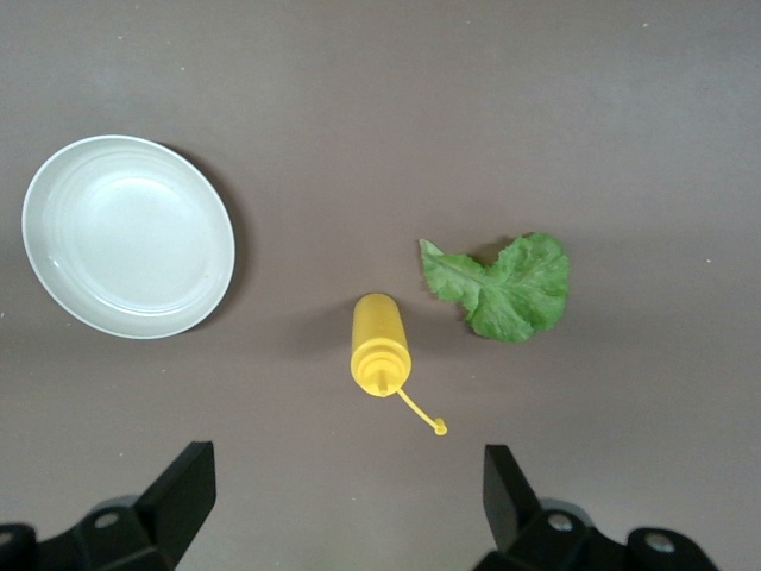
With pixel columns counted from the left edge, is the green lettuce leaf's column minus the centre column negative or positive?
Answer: positive
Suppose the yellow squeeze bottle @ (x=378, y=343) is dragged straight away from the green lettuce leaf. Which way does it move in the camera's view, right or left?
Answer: left
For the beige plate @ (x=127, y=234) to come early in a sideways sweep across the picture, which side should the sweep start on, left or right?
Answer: left
